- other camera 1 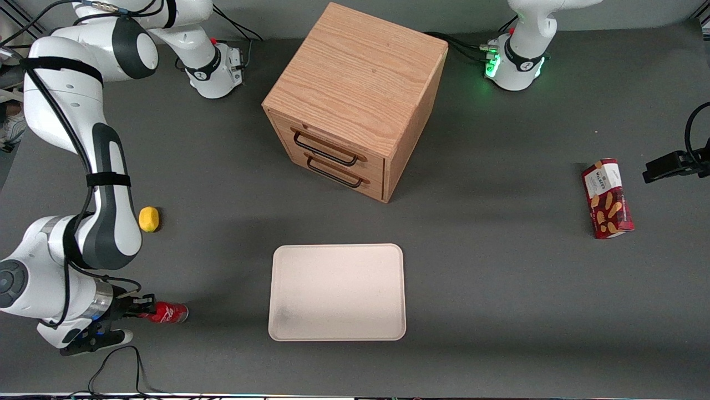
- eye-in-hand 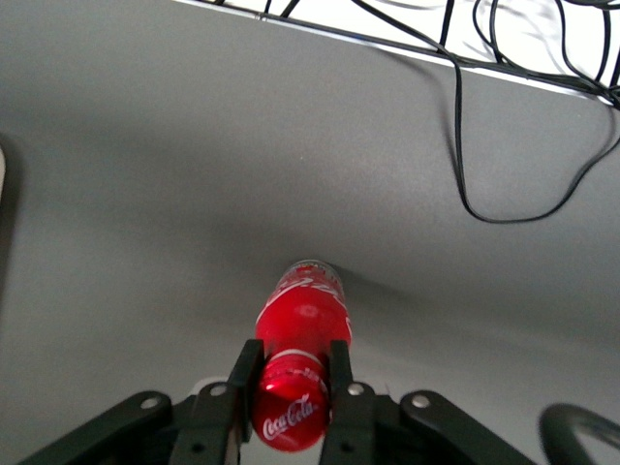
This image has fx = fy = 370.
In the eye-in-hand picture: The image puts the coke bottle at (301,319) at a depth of 16.3 centimetres.
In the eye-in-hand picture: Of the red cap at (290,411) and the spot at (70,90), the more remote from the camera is the spot at (70,90).
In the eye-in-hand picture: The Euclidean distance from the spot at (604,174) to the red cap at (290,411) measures 32.8 centimetres.
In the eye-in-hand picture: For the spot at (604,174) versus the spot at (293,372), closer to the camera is the spot at (293,372).
